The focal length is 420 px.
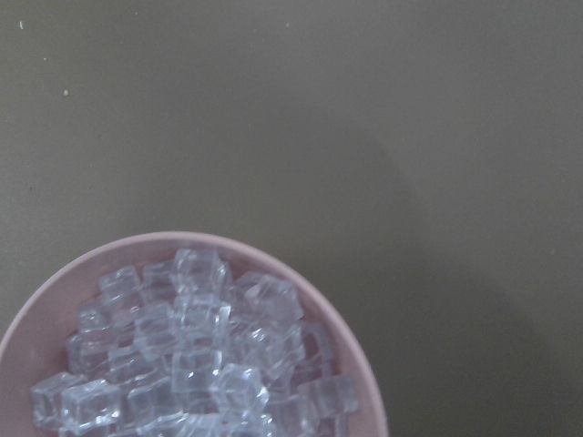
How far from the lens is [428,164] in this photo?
0.290 m

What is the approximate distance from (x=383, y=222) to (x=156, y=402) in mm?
180

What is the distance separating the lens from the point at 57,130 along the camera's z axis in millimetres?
326

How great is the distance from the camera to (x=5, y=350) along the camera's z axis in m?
0.214

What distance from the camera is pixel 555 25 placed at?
28.6 centimetres

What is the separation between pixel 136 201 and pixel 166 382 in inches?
5.43

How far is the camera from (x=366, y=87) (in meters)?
0.299

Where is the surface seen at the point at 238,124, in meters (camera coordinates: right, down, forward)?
(-0.039, -0.071, 0.309)

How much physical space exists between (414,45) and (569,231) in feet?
0.535

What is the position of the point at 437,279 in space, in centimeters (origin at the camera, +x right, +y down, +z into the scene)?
(9.8, 4.0, 28.4)

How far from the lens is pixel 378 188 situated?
29.3 cm

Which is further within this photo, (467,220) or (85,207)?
(85,207)

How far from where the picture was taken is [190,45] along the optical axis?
317 millimetres

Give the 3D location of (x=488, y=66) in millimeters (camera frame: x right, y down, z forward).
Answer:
(135, -106, 290)

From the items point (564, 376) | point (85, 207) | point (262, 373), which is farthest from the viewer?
point (85, 207)

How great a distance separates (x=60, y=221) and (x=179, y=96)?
131 mm

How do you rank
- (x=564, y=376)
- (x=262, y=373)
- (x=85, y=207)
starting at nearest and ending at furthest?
(x=262, y=373) → (x=564, y=376) → (x=85, y=207)

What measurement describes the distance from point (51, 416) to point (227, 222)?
15.6cm

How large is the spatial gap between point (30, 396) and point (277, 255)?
167mm

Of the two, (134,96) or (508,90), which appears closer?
(508,90)

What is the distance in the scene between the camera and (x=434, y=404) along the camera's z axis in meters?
0.278

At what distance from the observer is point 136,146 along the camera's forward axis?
0.317 meters
